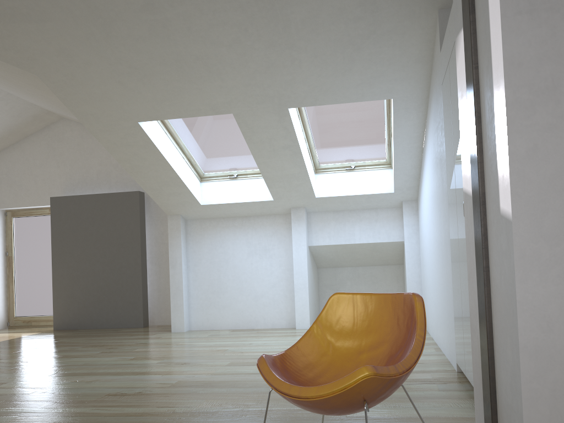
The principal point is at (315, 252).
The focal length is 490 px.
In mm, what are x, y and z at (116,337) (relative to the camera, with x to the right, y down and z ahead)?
(-2771, 1193, 6794)

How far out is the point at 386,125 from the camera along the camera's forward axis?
228 inches

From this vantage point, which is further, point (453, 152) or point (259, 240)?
point (259, 240)

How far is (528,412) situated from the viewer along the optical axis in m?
1.30

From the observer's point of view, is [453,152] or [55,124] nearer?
[453,152]

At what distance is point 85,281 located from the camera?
26.7ft

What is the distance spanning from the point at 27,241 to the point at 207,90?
6.04 m

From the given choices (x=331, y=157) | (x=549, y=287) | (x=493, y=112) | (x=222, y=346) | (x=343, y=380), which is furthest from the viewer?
(x=331, y=157)

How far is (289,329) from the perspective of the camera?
22.6ft

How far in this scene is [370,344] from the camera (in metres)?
2.35

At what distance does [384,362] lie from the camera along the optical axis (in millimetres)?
2228

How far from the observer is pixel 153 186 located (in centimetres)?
644

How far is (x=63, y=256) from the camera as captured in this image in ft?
26.9

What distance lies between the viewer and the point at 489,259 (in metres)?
1.64

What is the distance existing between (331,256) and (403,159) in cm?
214

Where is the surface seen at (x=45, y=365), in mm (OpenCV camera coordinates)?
(-2687, 1127, 4857)

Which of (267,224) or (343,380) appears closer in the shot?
(343,380)

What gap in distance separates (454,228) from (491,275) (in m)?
1.97

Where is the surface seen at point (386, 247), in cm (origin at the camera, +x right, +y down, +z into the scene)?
(103, -7, 705)

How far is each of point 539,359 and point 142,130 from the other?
16.5 ft

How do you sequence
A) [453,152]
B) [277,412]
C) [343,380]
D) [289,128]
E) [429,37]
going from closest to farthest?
[343,380], [277,412], [453,152], [429,37], [289,128]

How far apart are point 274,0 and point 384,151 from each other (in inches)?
112

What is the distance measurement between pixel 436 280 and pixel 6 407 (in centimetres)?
374
